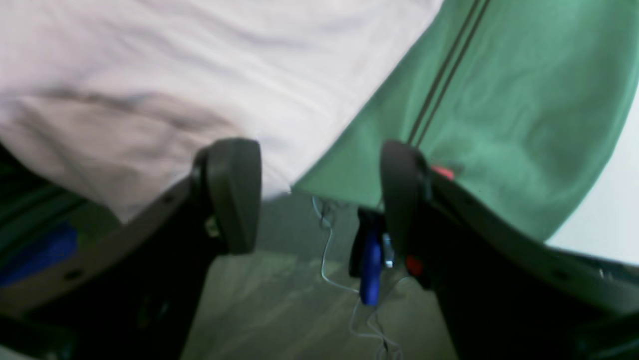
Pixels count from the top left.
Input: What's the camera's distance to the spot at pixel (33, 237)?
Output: 10.7 inches
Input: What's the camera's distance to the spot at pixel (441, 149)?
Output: 8.4 inches
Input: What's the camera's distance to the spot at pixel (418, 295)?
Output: 50.8 inches
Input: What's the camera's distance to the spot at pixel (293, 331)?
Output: 46.9 inches
